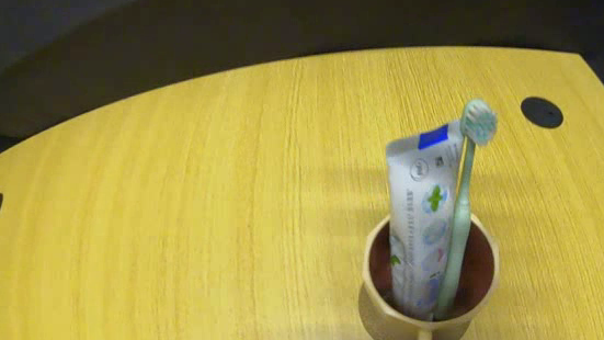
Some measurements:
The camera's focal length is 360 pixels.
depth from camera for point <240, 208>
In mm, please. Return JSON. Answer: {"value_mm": 346}
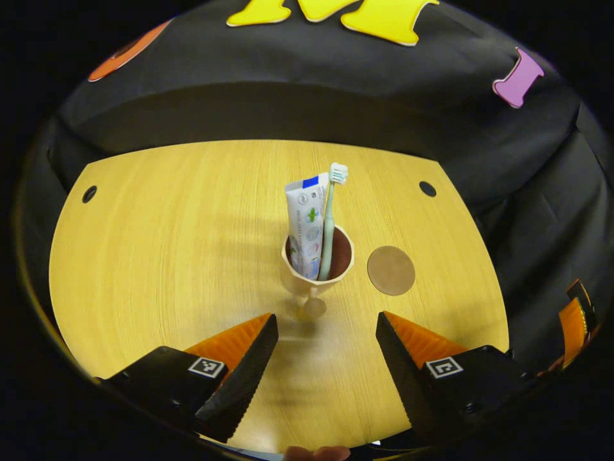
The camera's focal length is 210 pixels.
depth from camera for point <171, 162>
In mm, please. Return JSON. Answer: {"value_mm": 362}
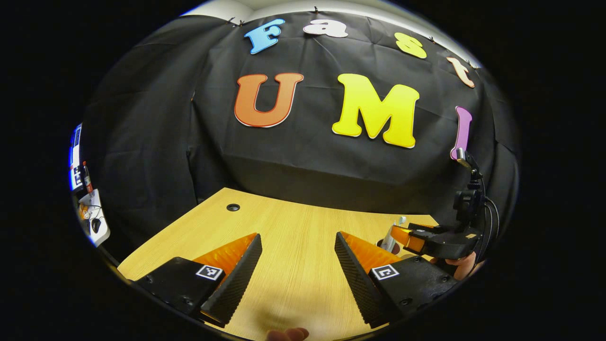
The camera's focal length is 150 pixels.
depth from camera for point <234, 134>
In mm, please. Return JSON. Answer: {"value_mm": 587}
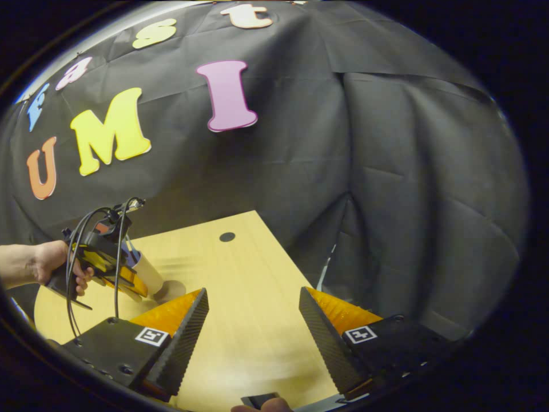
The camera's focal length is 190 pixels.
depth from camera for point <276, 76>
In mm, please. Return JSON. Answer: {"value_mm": 593}
